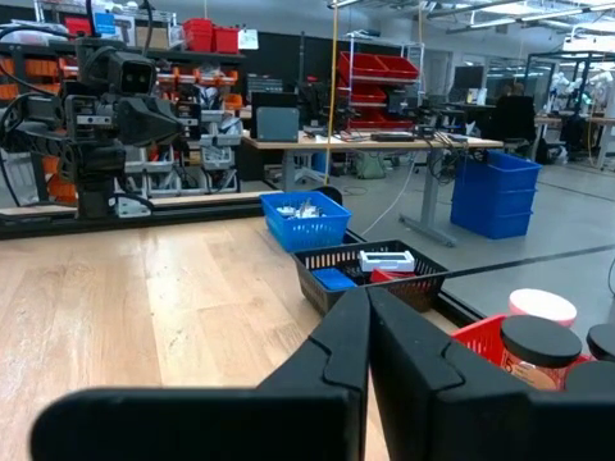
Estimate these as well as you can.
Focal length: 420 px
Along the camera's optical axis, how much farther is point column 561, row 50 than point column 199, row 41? 2.42m.
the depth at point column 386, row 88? 4.01m.
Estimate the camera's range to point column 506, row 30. 4.54m.
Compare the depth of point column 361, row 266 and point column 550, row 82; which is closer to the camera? Point column 361, row 266.
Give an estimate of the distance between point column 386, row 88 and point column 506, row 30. 1.77m.
